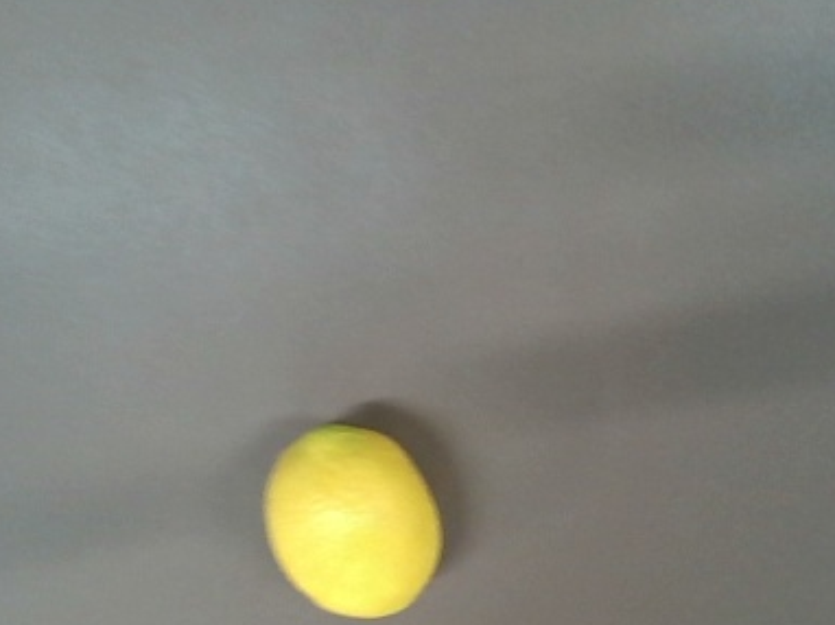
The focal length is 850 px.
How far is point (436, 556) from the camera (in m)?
0.350
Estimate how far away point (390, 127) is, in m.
0.340
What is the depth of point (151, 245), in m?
0.355
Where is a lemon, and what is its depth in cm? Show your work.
Pixel: (350, 505)
Endpoints: (353, 427), (353, 615)
Apparent size = 615 − 427 = 188 px
True size ≈ 7.8 cm
Distance = focal length × true size / apparent size = 850 × 7.8 / 188 = 35.3 cm
